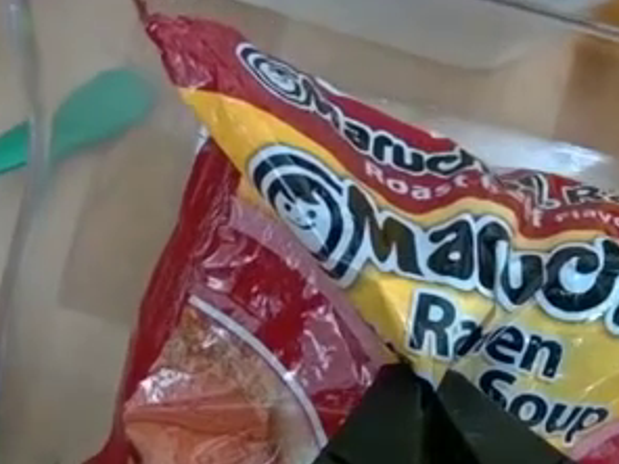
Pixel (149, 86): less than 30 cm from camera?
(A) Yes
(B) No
(A) Yes
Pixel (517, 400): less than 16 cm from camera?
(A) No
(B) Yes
(B) Yes
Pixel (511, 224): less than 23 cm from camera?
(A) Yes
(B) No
(A) Yes
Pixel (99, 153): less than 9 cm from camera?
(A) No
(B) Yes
(A) No
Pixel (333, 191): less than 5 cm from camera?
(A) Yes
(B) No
(B) No
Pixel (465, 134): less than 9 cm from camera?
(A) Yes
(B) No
(B) No
